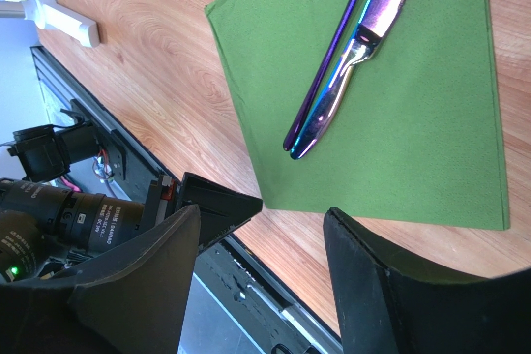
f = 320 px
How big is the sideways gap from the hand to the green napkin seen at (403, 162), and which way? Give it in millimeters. 96 mm to the right.
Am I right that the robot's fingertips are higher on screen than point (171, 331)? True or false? True.
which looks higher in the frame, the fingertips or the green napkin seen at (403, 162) The green napkin seen at (403, 162).
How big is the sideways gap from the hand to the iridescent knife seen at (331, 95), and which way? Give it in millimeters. 50 mm to the right.
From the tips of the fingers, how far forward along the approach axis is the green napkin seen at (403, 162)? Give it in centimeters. Approximately 6.0 cm.
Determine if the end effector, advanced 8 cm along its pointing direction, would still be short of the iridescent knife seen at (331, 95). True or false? True.
